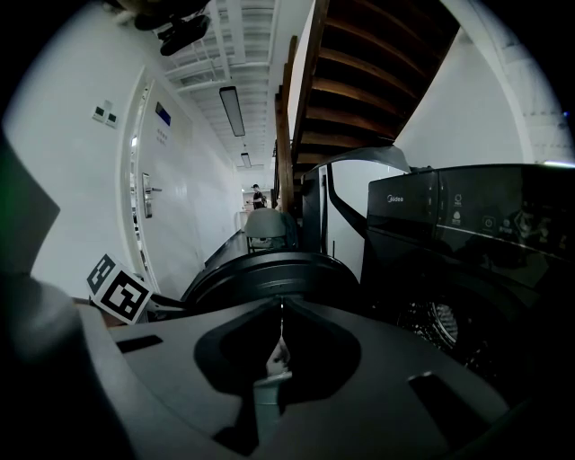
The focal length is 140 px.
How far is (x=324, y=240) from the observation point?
0.77 m

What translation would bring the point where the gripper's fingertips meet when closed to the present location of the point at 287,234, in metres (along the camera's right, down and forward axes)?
(0.045, -0.046, 1.117)

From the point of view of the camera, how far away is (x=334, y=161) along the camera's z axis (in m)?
0.63

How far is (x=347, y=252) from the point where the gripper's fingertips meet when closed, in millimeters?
606

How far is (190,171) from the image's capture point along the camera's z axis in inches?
56.46

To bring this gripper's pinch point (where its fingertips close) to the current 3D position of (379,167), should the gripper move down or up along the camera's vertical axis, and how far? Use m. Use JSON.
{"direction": "up", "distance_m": 0.338}

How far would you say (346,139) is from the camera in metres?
1.31

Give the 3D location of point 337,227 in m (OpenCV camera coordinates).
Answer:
(0.278, -0.028, 0.673)

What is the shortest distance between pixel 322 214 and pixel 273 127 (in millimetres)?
2600

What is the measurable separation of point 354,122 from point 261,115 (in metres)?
1.79

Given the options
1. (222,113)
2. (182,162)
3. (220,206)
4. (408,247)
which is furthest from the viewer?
(220,206)

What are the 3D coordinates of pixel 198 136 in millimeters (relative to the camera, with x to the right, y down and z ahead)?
(-1276, -1451, 1560)

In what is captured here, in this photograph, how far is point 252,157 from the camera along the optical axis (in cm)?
399.4

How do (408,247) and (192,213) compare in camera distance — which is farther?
(192,213)

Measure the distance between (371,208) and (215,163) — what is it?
2.96 m

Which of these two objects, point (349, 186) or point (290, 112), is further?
point (290, 112)

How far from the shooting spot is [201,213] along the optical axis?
180.8cm

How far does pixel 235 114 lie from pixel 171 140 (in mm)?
1080

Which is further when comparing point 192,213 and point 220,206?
point 220,206

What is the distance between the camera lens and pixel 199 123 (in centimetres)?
156.4

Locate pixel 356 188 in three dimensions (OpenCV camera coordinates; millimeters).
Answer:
(330, -205, 557)

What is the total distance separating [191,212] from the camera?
151.2cm

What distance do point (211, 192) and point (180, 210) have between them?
1.14m

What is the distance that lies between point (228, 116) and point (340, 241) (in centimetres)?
225.5

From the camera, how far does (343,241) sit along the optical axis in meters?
0.64

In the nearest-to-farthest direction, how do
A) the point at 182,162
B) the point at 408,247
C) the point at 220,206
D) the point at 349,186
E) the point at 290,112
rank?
1. the point at 408,247
2. the point at 349,186
3. the point at 182,162
4. the point at 290,112
5. the point at 220,206

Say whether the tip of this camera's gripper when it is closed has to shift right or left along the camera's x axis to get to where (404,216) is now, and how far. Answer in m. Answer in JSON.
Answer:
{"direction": "right", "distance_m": 0.250}
